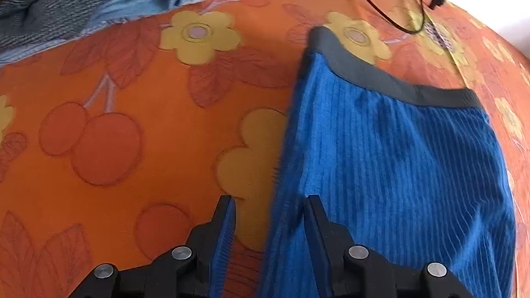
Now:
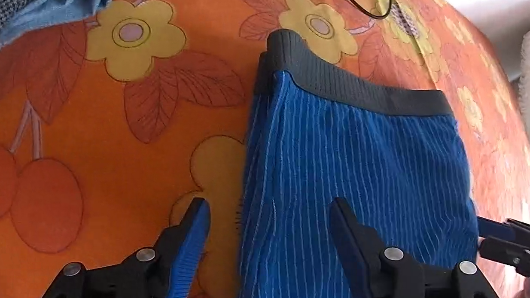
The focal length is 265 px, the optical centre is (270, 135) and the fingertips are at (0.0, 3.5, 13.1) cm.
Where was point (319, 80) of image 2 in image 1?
[353, 71]
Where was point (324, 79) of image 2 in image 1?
[357, 71]
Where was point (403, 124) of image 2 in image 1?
[433, 113]
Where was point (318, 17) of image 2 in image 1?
[355, 29]
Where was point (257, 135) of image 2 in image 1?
[297, 106]
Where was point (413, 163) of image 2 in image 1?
[443, 145]
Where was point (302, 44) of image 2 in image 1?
[336, 40]
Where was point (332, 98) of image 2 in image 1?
[364, 86]
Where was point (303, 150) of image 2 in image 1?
[337, 122]
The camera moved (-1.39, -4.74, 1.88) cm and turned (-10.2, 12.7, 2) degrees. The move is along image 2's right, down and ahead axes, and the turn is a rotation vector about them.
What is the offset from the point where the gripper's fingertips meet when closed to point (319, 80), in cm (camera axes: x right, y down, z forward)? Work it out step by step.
Same point in image 1: (353, 71)
Lens distortion: small
Without the rotation = (353, 71) rotated by (10.2, -12.7, -2) degrees = (292, 20)
Disparity in y = 20 - 80 = -60 px
Pixels from centre = 20 - 135 = -115 px
Depth = (focal length · move down - pixels from centre · move ahead) / disparity = (265 · (-4.74) - (-115) · 1.88) / (-60) = (-1256.1 - (-216.2)) / (-60) = -1039.9 / (-60) = 17.3 cm
Right of the camera = (x - centre x) · depth / focal length = (319 - 270) · 17.3 / 265 = 3.2 cm
Down from the camera = (y - centre y) · depth / focal length = (80 - 135) · 17.3 / 265 = -3.6 cm
Offset = (right, down, depth) - fingertips = (3.2, -3.6, 17.3) - (0.0, 3.5, 13.1) = (3.2, -7.1, 4.2) cm
Between the fingers? no
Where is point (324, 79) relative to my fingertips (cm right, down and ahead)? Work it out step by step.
Same point in image 1: (357, 71)
Lens distortion: small
Without the rotation = (357, 71) rotated by (10.2, -12.7, -2) degrees = (295, 20)
Disparity in y = 20 - 79 = -59 px
Pixels from centre = 20 - 135 = -115 px
Depth = (focal length · move down - pixels from centre · move ahead) / disparity = (265 · (-4.74) - (-115) · 1.88) / (-59) = (-1256.1 - (-216.2)) / (-59) = -1039.9 / (-59) = 17.6 cm
Right of the camera = (x - centre x) · depth / focal length = (324 - 270) · 17.6 / 265 = 3.6 cm
Down from the camera = (y - centre y) · depth / focal length = (79 - 135) · 17.6 / 265 = -3.7 cm
Offset = (right, down, depth) - fingertips = (3.6, -3.7, 17.6) - (0.0, 3.5, 13.1) = (3.6, -7.2, 4.5) cm
Between the fingers? no
